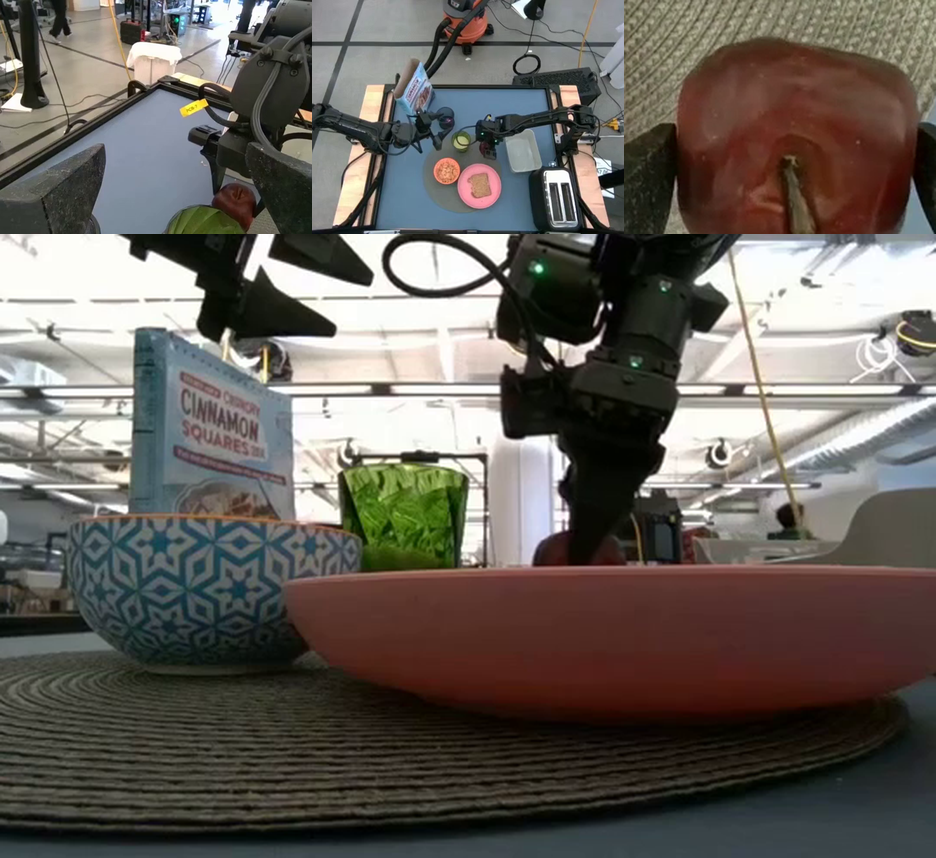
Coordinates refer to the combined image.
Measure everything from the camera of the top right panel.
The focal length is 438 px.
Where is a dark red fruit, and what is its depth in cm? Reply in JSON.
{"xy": [797, 172], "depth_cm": 8.9}
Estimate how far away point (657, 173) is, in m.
0.089
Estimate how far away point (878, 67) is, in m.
0.099
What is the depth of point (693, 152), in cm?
9.6
